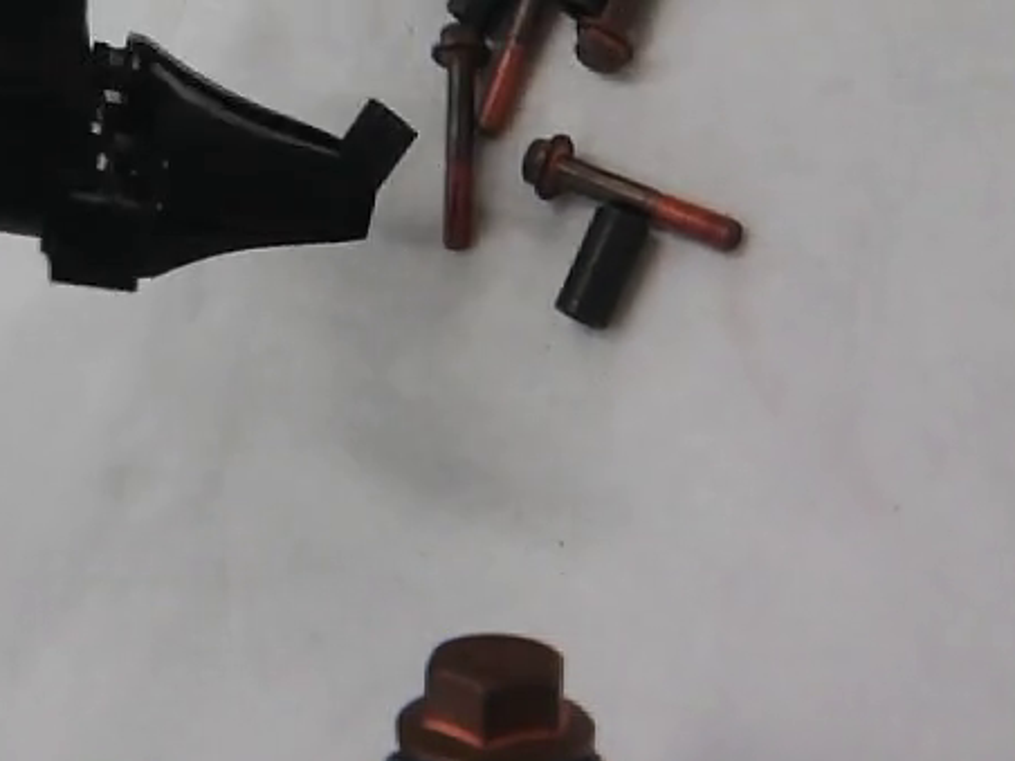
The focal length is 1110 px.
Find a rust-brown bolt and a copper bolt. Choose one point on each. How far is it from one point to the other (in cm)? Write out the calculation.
Rust-brown bolt: at (555, 173), depth ≈ 35.2 cm
Copper bolt: at (515, 54), depth ≈ 37.2 cm
Gap in the image plane ≈ 4.7 cm
Depth gap = 37.2 - 35.2 = 2.0 cm
Distance = sqrt(gap in the image plane^2 + depth gap^2) = sqrt(4.7^2 + 2.0^2) = 5.1 cm
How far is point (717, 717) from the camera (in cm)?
31.5
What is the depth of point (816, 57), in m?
0.33
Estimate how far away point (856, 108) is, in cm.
32.2
